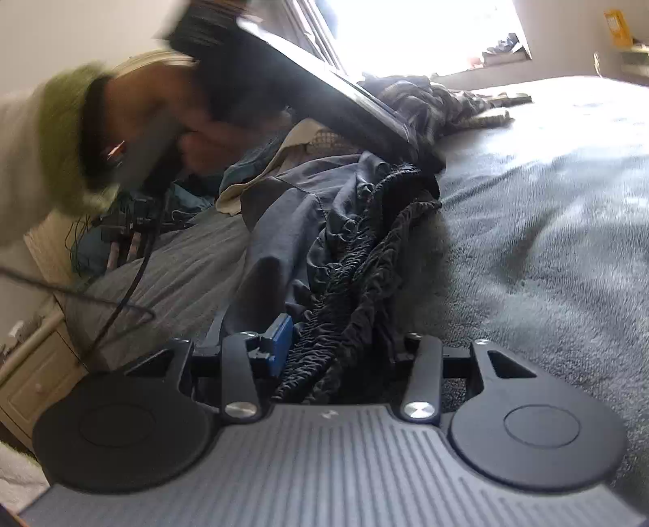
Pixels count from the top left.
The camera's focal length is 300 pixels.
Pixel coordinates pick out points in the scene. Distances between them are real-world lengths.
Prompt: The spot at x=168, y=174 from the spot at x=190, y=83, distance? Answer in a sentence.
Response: The real-world distance between the spot at x=168, y=174 and the spot at x=190, y=83 is approximately 2.2 inches.

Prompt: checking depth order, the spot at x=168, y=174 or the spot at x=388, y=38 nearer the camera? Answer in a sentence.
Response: Between the spot at x=168, y=174 and the spot at x=388, y=38, the one closer to the camera is the spot at x=168, y=174.

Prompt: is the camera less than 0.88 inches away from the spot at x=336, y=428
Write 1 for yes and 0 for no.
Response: 0

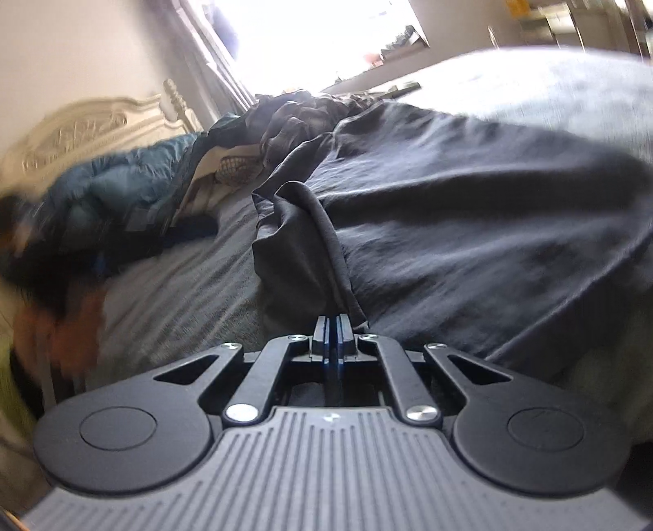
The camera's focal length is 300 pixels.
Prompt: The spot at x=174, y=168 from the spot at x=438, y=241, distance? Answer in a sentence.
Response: The real-world distance between the spot at x=174, y=168 and the spot at x=438, y=241 is approximately 44.3 inches.

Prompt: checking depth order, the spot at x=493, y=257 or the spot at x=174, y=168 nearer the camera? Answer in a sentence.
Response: Between the spot at x=493, y=257 and the spot at x=174, y=168, the one closer to the camera is the spot at x=493, y=257.

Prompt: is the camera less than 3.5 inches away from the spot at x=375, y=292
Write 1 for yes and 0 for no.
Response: 0

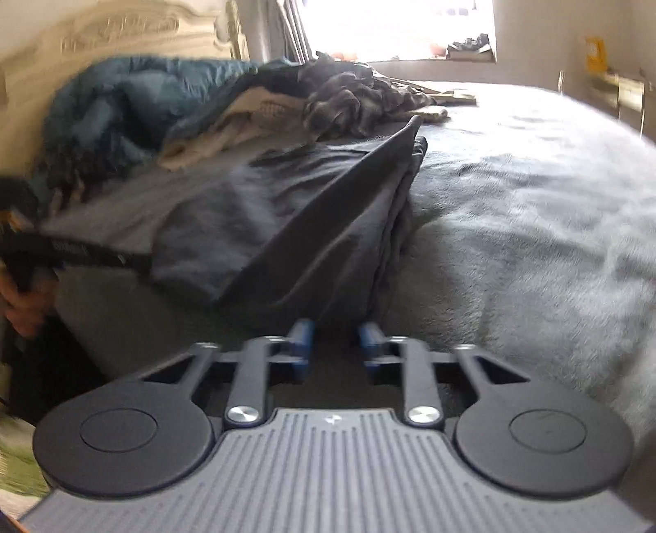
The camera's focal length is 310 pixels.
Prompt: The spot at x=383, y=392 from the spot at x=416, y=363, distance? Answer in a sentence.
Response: The real-world distance between the spot at x=383, y=392 and the spot at x=416, y=363 is approximately 2.2 inches.

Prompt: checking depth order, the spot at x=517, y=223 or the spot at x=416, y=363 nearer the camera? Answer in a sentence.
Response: Between the spot at x=517, y=223 and the spot at x=416, y=363, the one closer to the camera is the spot at x=416, y=363.

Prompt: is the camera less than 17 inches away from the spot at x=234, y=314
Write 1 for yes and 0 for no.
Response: 1

